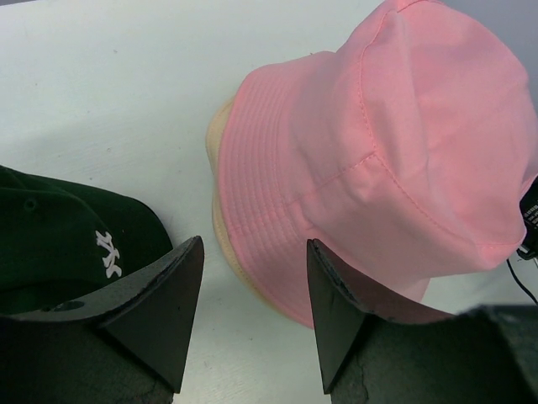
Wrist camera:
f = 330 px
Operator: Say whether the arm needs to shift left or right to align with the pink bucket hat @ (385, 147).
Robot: Right
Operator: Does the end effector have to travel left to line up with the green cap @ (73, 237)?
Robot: Yes
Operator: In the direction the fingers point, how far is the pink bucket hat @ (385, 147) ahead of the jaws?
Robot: 4.6 cm
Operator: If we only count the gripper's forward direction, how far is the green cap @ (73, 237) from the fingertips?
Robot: 2.3 cm
